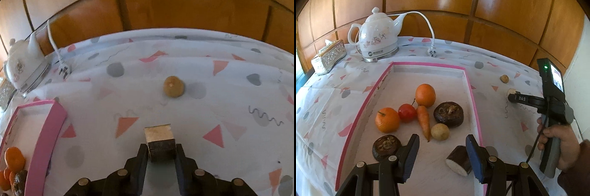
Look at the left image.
1. narrower than 0.4 in, the cut chunk near (160, 141)?
No
2. Tell which is farther away: the cut chunk near (160, 141) or the desk near (227, 100). Use a full sentence.
Of the cut chunk near (160, 141) and the desk near (227, 100), the more remote from the camera is the desk.
